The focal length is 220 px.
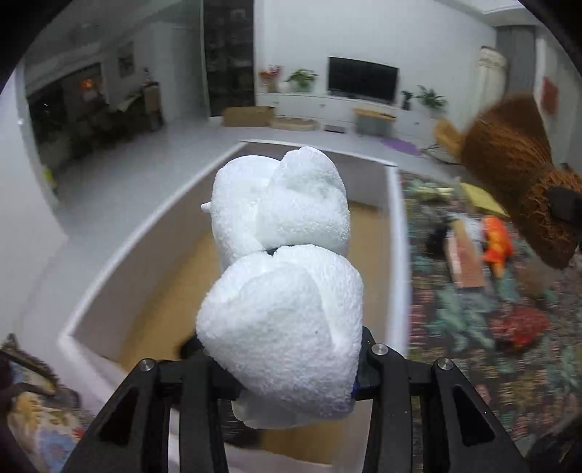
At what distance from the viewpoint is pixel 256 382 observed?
0.061m

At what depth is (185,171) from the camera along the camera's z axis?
1.737 meters

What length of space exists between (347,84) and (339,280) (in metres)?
2.951

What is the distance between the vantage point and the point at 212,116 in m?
2.795

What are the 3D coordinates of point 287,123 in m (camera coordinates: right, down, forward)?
(-0.065, -1.490, 2.347)

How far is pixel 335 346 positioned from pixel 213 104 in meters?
3.570

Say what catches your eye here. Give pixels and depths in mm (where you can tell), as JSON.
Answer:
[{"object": "rolled white towel", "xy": [283, 277]}, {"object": "orange plush toy", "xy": [496, 244]}, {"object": "open white box", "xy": [396, 233], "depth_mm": 232}, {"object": "red leopard-print pouch", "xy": [520, 324]}, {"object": "flat brown packet", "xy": [465, 258], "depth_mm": 310}]

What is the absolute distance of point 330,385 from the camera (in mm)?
60

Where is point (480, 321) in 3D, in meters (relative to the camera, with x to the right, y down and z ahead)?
(0.303, 0.114, 0.257)

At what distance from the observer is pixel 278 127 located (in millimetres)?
2387

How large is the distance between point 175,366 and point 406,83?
3063mm

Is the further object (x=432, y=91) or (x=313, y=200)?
(x=432, y=91)

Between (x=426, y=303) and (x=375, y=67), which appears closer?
(x=426, y=303)

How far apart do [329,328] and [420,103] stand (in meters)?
3.060

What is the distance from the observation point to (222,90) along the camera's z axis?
2.467 m

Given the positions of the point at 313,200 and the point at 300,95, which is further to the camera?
the point at 300,95

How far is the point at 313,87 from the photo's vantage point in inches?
89.14

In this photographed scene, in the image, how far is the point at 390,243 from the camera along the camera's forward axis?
235 mm
